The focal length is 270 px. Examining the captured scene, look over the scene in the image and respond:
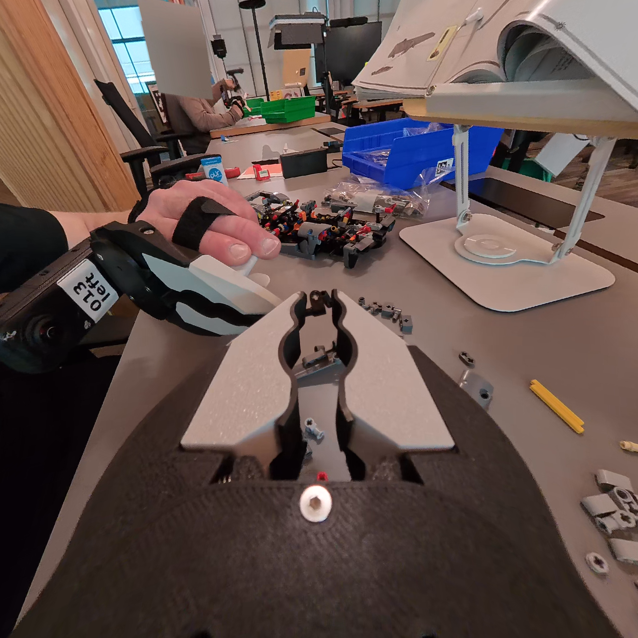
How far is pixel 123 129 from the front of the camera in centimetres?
393.7

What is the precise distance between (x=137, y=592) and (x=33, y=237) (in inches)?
16.50

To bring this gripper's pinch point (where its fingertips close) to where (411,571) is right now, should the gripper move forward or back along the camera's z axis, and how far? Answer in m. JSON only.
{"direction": "back", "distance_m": 0.111}

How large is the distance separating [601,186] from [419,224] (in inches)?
127.11

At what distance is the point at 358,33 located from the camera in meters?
4.940

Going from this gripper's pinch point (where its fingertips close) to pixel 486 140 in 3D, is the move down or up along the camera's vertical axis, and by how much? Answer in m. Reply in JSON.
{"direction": "up", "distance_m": 0.364}

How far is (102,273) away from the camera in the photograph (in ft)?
0.683

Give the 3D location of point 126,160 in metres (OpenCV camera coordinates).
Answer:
(-0.859, -0.709, 1.196)

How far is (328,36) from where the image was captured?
499.5 centimetres

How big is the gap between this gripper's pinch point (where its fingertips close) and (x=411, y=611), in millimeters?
128

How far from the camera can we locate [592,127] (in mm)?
206

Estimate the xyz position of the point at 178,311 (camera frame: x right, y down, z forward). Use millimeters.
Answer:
(-108, -6, 206)

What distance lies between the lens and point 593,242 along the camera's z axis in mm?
363

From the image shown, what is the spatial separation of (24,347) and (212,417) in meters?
0.173

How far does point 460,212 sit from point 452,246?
64mm

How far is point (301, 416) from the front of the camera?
0.708ft

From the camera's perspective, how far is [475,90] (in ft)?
0.833

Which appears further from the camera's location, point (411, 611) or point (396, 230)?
point (396, 230)

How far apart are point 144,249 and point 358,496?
182 mm

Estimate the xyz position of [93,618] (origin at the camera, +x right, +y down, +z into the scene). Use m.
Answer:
(-0.031, 0.042, 0.037)

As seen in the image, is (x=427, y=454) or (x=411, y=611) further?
(x=427, y=454)

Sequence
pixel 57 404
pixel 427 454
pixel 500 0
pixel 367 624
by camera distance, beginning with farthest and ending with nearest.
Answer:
pixel 57 404 > pixel 500 0 > pixel 427 454 > pixel 367 624

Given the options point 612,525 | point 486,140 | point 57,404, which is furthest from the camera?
point 486,140

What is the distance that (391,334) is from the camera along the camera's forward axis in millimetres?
100

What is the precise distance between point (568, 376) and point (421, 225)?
30.5 cm

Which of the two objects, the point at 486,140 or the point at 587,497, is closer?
the point at 587,497

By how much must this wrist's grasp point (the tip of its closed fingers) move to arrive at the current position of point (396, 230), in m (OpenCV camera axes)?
(0.130, -0.135, 0.298)
